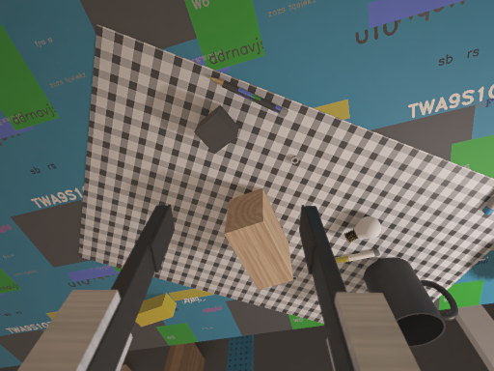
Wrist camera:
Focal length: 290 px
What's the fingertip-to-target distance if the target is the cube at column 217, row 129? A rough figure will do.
The fingertips are 7 in from the cube at column 217, row 129.
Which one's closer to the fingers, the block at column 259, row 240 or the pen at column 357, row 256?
closer: the block
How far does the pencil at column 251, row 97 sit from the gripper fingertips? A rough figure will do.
Estimated at 8 in.
